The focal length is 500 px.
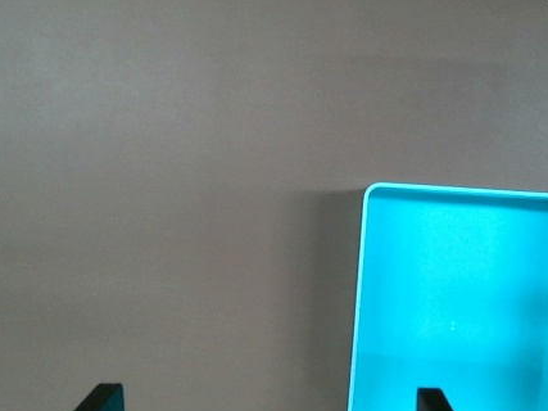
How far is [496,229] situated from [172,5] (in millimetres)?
417

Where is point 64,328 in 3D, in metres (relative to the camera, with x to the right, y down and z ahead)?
(-0.238, 0.140, 0.577)

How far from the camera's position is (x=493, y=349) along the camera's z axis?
21.26 inches

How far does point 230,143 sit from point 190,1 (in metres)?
0.150

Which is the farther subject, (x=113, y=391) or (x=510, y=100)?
(x=510, y=100)

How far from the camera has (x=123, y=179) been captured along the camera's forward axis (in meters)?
0.551

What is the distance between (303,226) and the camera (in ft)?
1.767

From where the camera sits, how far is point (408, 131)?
0.518 meters

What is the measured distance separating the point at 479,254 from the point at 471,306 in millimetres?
59

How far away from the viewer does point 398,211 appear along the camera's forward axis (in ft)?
1.734

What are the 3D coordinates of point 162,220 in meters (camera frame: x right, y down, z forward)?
(-0.121, 0.016, 0.552)

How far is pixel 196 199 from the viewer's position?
1.790 feet

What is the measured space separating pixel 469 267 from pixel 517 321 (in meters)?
0.083

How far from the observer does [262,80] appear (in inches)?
20.63

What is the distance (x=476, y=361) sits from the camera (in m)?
0.543

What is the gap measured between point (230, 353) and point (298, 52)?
1.110 ft

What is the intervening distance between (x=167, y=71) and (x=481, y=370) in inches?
18.82

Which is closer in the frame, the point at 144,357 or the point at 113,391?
the point at 113,391

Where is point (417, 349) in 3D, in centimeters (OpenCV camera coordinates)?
(16.2, 16.3, 54.6)

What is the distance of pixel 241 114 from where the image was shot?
53.0cm
